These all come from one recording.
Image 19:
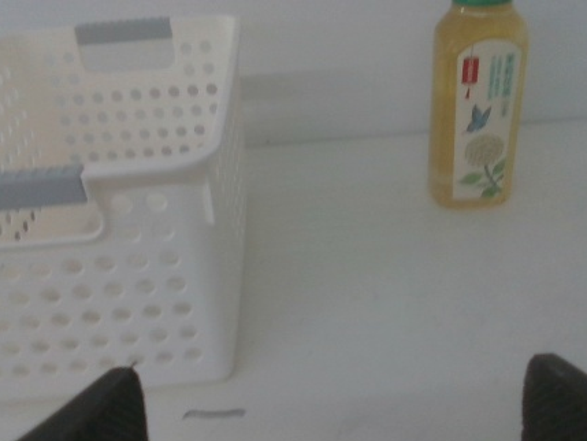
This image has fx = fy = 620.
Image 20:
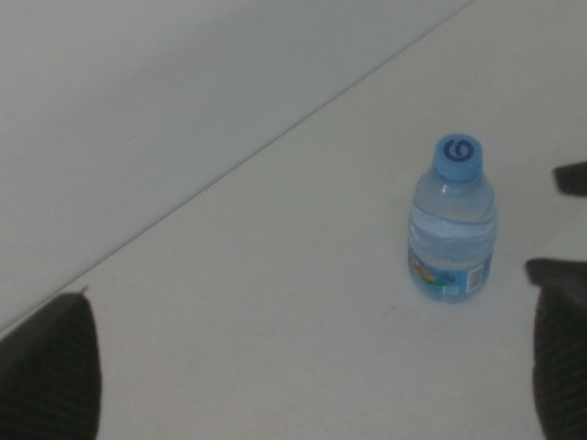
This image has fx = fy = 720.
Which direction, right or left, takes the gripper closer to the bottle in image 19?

Right.

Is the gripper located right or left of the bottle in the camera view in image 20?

Left.

